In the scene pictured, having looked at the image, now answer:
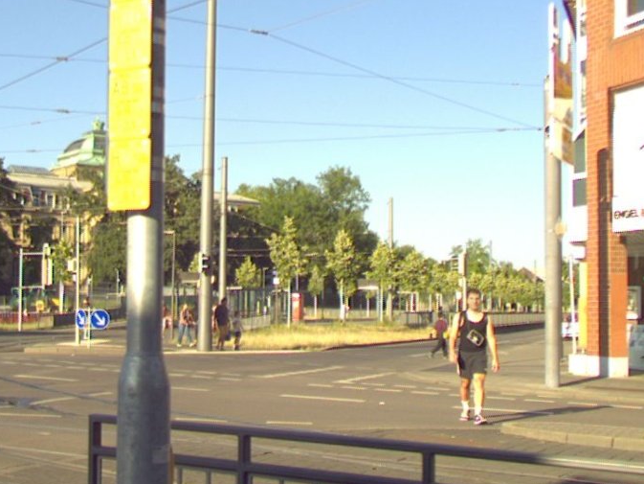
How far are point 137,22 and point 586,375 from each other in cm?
2248

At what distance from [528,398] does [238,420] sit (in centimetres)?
839

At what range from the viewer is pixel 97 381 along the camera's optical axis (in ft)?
62.2

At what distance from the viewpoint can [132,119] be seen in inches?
107

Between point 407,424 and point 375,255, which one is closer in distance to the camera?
point 407,424

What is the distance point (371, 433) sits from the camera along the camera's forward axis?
457 inches

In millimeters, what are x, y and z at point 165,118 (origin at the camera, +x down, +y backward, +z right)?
(-342, -2680, -449)

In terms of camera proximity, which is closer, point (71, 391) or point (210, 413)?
point (210, 413)

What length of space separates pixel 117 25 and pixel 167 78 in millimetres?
232

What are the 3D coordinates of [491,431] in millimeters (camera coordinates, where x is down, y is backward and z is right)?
(2247, -12168, 1994)

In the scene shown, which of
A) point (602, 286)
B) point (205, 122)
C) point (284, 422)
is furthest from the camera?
point (602, 286)

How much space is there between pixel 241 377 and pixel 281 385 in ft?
7.77

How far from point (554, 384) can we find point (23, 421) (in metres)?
12.4

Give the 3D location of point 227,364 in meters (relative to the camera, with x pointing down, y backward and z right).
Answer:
(3.34, -26.69, -2.71)

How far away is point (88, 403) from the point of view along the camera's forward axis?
46.2ft

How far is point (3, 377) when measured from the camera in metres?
19.1

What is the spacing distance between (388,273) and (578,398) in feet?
172

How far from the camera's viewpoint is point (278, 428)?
11.8m

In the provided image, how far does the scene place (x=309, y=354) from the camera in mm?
35059

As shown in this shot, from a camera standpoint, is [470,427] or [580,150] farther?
[580,150]

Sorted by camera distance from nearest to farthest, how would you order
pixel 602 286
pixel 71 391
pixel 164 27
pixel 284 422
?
pixel 164 27 → pixel 284 422 → pixel 71 391 → pixel 602 286

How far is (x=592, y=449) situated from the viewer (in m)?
10.6

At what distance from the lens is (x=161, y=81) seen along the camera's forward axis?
105 inches
